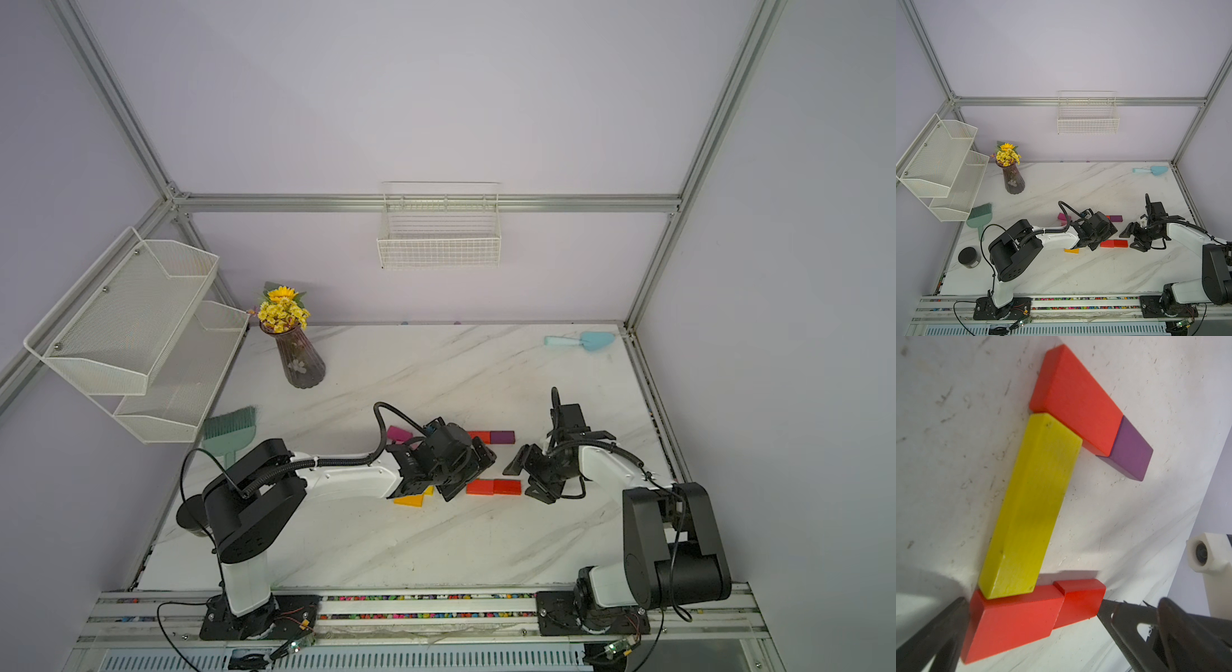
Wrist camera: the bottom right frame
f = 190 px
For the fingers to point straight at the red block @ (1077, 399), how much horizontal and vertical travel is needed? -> 0.01 metres to the right, 0.09 metres up
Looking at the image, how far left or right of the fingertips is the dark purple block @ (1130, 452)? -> 0.05 metres to the right
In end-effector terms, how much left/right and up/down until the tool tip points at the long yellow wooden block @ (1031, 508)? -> 0.02 metres to the left, 0.04 metres up
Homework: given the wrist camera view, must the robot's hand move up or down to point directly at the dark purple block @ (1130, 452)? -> up
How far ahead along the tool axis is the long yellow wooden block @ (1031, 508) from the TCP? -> around 0.02 metres
